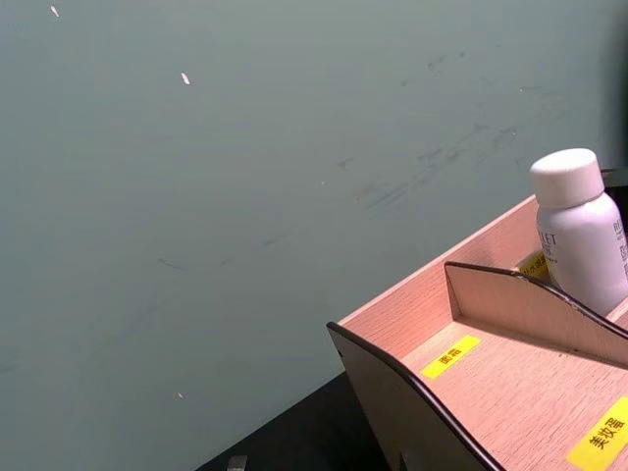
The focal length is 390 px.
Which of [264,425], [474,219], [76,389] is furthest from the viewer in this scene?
[474,219]

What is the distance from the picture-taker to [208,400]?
0.407m

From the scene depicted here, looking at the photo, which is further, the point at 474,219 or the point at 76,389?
the point at 474,219

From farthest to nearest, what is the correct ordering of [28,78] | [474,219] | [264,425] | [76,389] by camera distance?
[474,219] → [264,425] → [76,389] → [28,78]

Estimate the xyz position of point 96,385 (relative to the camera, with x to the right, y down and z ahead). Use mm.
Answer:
(-209, 149, 366)

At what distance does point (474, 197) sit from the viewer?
48.4 cm

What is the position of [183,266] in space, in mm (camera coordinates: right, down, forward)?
(-129, 36, 376)

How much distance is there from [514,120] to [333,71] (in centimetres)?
25.2

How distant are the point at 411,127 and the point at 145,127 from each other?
10.95 inches

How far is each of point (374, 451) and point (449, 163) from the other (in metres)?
0.321

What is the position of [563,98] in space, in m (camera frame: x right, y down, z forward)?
(0.330, -0.174, 0.509)

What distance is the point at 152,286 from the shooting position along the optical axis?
0.369m

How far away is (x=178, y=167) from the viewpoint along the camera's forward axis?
360 mm

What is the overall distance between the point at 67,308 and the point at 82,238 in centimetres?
6.6

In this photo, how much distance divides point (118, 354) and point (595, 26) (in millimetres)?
696

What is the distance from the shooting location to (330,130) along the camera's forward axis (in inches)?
15.95

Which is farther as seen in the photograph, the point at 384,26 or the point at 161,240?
the point at 384,26

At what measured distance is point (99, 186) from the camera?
340 mm

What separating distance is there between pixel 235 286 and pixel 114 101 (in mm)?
204

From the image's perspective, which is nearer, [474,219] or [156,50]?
[156,50]

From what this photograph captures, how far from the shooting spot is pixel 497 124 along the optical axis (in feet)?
1.569

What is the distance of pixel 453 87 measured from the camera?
17.66 inches

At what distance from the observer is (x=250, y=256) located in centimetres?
39.8
